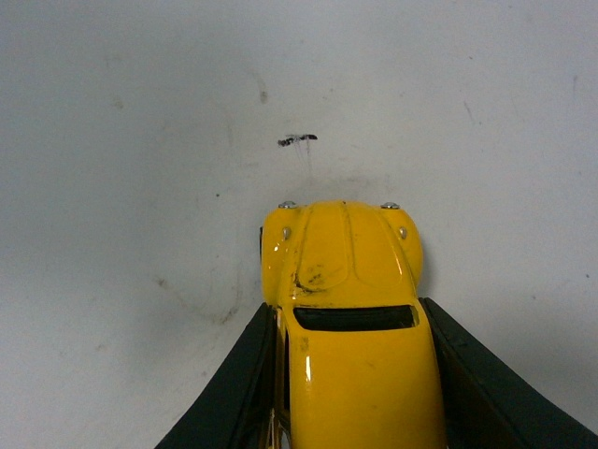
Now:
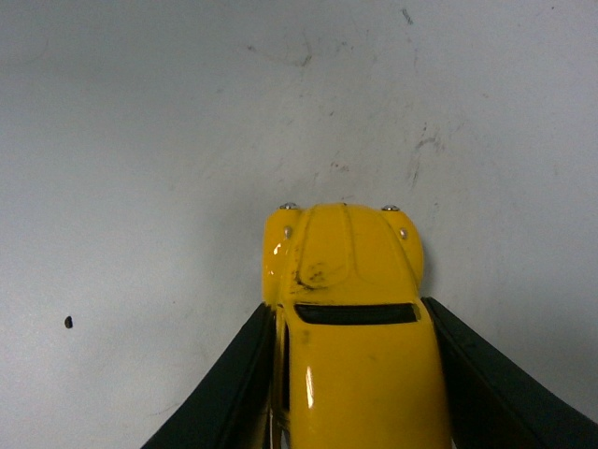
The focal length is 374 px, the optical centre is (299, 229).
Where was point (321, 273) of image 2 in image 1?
moved
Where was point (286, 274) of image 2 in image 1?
moved
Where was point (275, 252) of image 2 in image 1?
moved
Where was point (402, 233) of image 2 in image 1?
moved
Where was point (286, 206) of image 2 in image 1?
moved
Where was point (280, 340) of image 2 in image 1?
moved
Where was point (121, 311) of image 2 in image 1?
out of view
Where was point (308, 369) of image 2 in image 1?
moved
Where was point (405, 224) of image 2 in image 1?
moved
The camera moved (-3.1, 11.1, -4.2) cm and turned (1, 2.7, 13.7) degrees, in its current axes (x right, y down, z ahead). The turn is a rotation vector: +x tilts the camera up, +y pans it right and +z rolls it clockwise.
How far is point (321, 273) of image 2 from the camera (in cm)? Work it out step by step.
In image 1: it moved, so can't triangulate
Estimated depth ≈ 9.3 cm
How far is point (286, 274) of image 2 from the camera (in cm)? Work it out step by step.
In image 1: it moved, so can't triangulate
Estimated depth ≈ 9.4 cm
